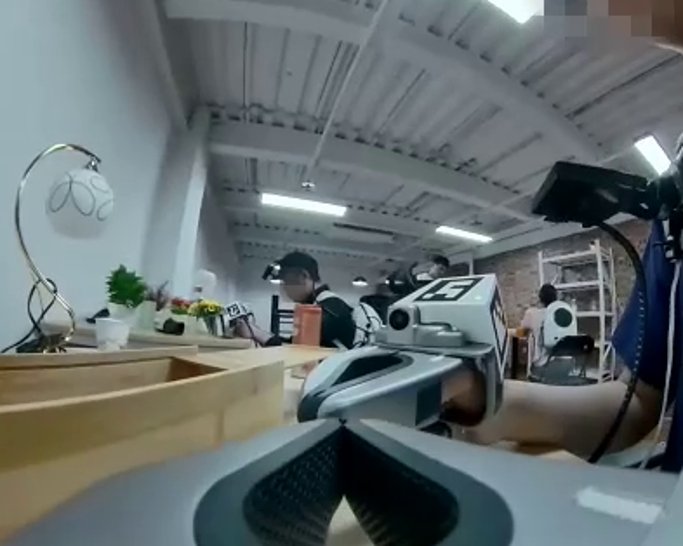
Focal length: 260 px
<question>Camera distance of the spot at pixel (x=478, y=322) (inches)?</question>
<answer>roughly 6.8 inches</answer>
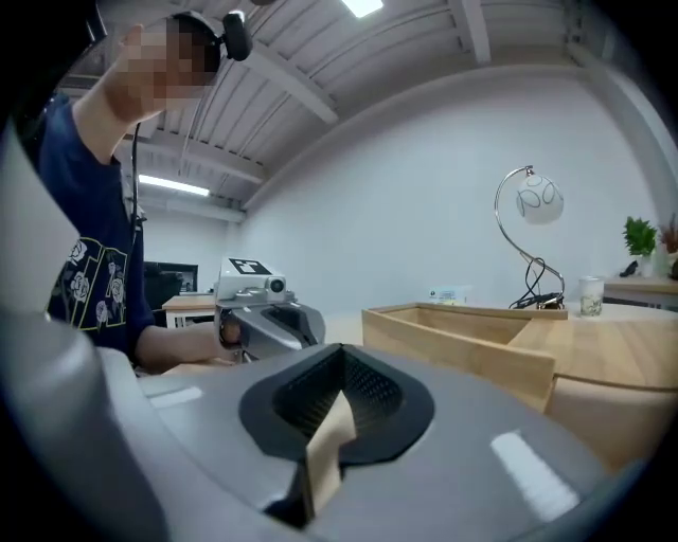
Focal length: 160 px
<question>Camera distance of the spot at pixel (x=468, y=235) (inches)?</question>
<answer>roughly 34.8 inches</answer>
